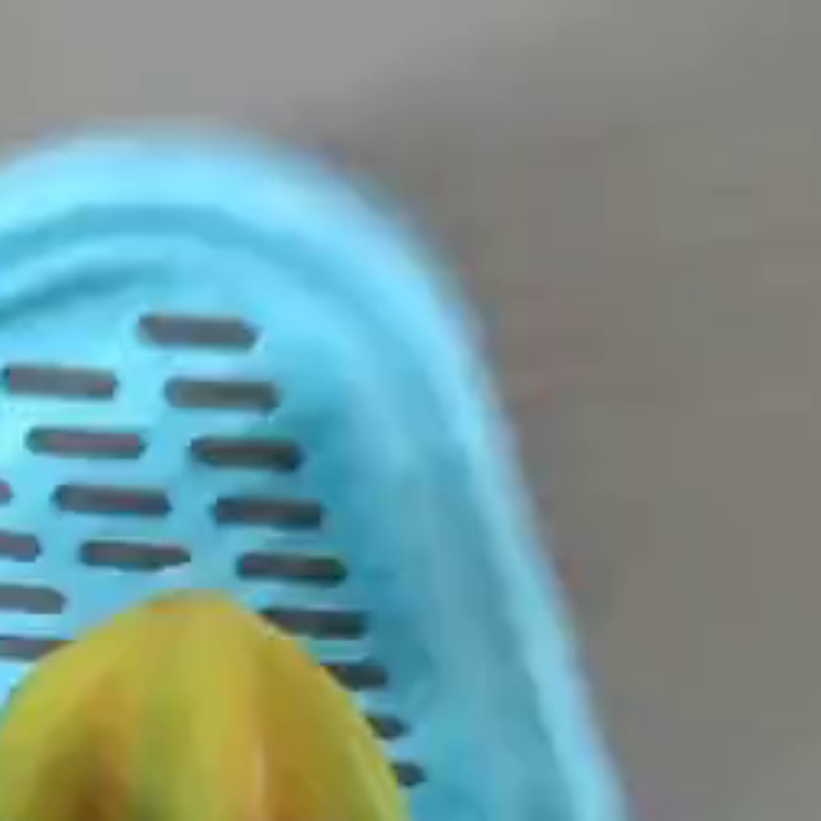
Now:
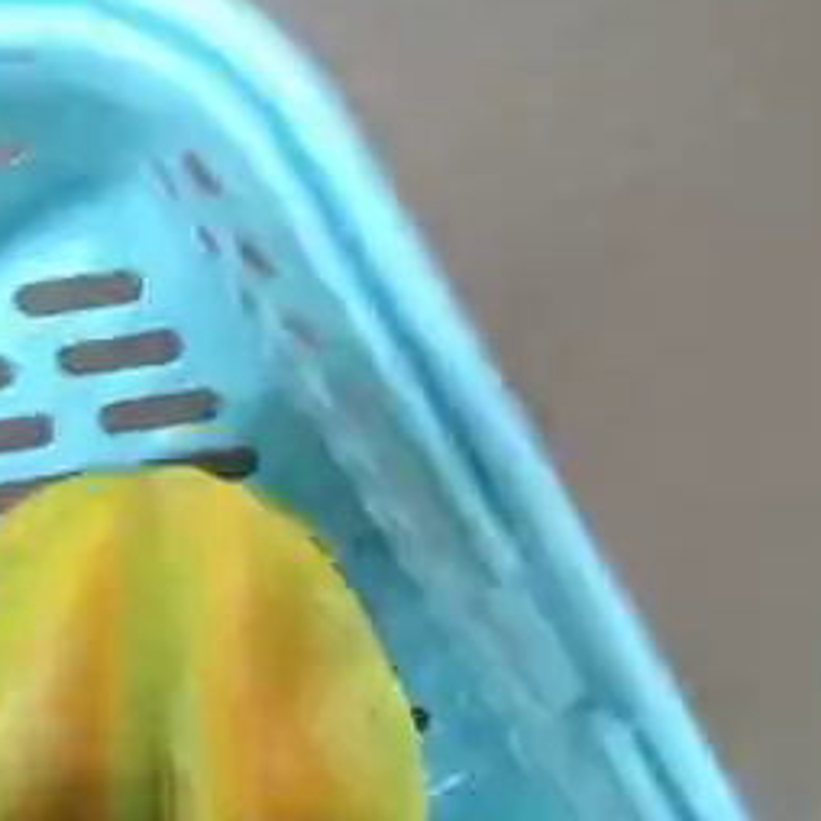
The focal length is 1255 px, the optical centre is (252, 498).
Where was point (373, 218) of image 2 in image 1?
[480, 470]
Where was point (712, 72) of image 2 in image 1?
out of view
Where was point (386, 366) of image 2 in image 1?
[459, 592]
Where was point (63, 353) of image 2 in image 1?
[168, 386]
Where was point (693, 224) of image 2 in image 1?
[789, 396]
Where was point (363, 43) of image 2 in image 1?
[519, 161]
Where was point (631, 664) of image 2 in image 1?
out of view
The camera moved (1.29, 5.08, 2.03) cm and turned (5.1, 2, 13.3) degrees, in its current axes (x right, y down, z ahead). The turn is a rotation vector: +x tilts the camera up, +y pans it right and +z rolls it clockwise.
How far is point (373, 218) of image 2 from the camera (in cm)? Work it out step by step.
Match in image 1: (480, 470)
Lens distortion: small
With the camera's turn undone = (480, 470) rotated by (-5.1, -2, -13.3) degrees = (436, 534)
Disparity in y = 534 - 218 = 316 px
Pixels from centre = 534 - 498 = 36 px
Depth = (focal length * move down - pixels from centre * move ahead) / disparity = (1255 * 5.08 - 36 * 2.03) / 316 = (6375.4 - 73.08) / 316 = 6302.32 / 316 = 19.9 cm
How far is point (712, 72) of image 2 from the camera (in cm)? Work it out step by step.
Match in image 1: out of view, so can't triangulate
Estimated depth ~ 37.4 cm
